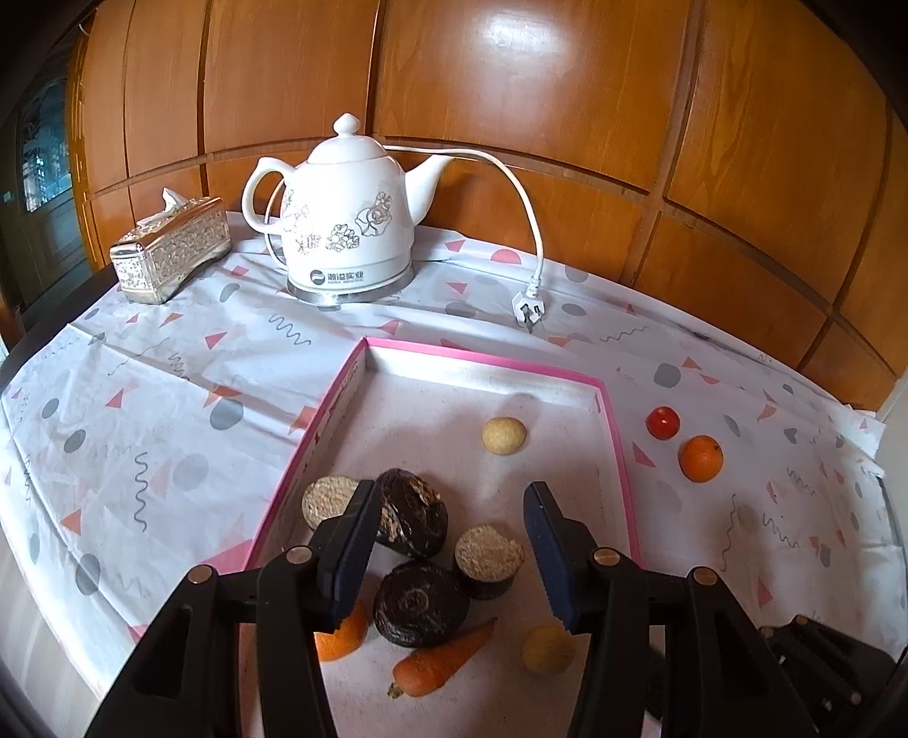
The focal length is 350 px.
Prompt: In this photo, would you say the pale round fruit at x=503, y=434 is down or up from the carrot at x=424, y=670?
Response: up

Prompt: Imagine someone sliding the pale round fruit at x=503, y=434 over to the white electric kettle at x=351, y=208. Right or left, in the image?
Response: left

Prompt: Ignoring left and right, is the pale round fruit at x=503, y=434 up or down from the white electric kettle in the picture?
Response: down

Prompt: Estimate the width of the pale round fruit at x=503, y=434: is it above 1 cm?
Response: yes

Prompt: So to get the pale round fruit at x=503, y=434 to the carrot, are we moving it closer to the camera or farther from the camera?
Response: closer

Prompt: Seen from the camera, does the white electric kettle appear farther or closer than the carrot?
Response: farther

